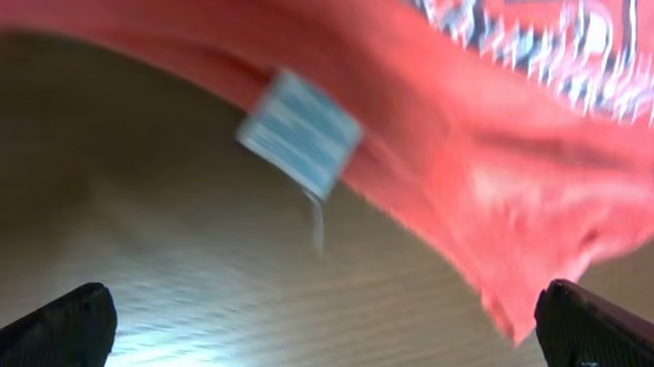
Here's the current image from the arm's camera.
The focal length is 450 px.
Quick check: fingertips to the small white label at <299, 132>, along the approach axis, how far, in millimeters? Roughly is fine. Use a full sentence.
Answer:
In the pointing direction, the distance still to close between the jaws and the small white label at <299, 132> is 65 mm.
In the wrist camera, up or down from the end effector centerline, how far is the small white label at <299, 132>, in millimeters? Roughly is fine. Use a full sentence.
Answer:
Viewed through the wrist-mounted camera, the small white label at <299, 132> is displaced vertically from the gripper's boresight by 11 mm up.
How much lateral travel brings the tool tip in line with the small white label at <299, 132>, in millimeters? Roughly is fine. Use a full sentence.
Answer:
The lateral shift required before the jaws line up with the small white label at <299, 132> is 8 mm left.
